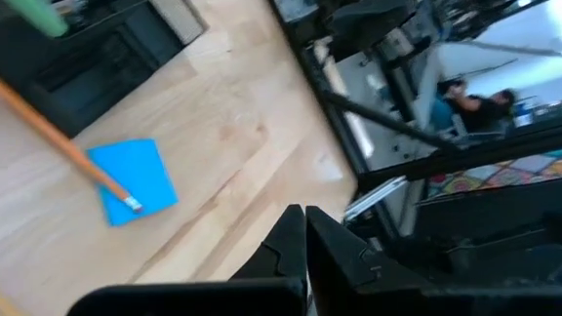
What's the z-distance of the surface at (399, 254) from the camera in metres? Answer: approx. 0.789 meters
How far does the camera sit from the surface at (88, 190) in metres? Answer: approx. 0.279 meters
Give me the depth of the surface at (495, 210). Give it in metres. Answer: approx. 2.929 meters
